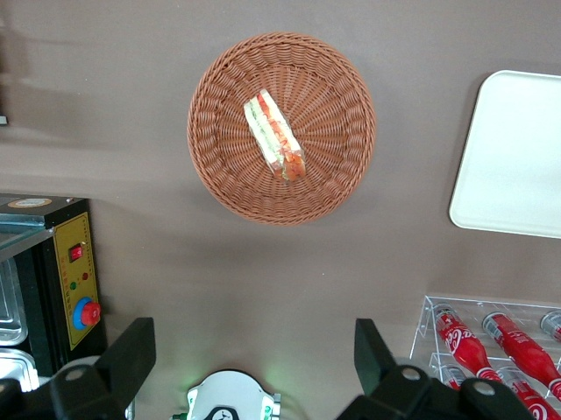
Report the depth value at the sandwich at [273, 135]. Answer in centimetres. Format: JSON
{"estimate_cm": 47.8}
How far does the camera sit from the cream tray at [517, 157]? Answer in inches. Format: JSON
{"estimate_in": 22.7}
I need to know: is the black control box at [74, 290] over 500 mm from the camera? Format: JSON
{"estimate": true}
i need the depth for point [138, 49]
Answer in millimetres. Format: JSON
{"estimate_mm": 551}
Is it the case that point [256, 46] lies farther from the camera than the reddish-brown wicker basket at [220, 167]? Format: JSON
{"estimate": false}
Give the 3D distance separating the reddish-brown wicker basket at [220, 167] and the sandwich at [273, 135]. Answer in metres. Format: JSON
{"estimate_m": 0.140}
